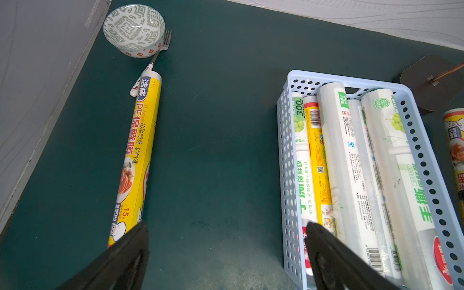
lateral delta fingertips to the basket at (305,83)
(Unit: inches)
5.9 in right.
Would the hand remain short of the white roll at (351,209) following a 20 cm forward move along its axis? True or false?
False.
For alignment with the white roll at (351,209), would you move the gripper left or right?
Right.
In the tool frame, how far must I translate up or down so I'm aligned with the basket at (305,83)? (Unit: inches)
1.5 in up.
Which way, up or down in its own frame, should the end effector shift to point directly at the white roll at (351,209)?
Down.
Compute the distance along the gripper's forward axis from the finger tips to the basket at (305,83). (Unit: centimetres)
27.1 cm.
